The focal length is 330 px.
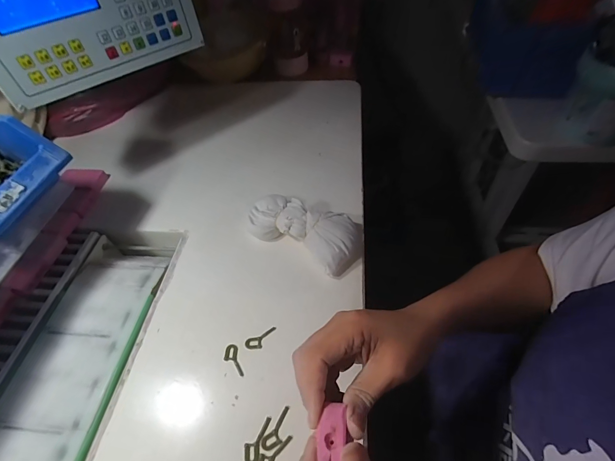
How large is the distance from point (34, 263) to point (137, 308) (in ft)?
0.57

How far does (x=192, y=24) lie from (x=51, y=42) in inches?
6.77

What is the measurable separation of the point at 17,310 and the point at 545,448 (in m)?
0.57

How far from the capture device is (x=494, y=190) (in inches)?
39.90

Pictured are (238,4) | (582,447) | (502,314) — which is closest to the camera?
(582,447)

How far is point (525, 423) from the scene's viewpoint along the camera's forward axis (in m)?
0.27

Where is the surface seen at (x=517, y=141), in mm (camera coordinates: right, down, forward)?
(346, -146, 539)

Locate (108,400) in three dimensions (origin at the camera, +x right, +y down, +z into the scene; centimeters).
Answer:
(-20.7, 17.6, 34.1)

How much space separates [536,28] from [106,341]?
2.461 feet

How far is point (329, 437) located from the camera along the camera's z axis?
0.704 ft

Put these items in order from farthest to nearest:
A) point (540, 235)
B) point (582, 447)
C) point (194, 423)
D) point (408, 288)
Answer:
point (408, 288) → point (540, 235) → point (194, 423) → point (582, 447)

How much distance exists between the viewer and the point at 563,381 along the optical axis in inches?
9.72

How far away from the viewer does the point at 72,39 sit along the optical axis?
0.38 m

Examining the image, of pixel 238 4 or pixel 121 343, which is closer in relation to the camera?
pixel 121 343

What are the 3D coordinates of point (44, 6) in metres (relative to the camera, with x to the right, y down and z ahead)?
(-0.284, -0.242, 0.354)

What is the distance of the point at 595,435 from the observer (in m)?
0.22

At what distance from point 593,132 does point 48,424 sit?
0.77m

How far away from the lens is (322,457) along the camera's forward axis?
20.6 cm

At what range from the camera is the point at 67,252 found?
47.3 centimetres

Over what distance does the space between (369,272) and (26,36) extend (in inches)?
46.56

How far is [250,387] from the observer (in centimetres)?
74.8

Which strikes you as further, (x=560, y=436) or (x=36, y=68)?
(x=36, y=68)
